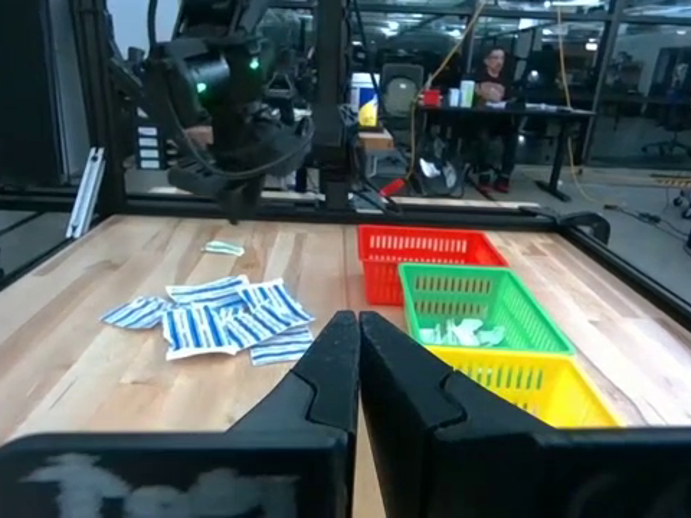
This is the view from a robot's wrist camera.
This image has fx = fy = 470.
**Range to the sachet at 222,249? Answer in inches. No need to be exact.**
Roughly 25 inches

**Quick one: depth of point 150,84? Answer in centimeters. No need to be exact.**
Roughly 44 centimeters

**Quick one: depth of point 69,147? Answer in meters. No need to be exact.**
Roughly 3.56 meters

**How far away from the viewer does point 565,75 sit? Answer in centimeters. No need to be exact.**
Roughly 423 centimeters

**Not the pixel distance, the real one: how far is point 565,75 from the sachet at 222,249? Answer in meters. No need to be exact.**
Roughly 4.48 meters

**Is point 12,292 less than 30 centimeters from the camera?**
No

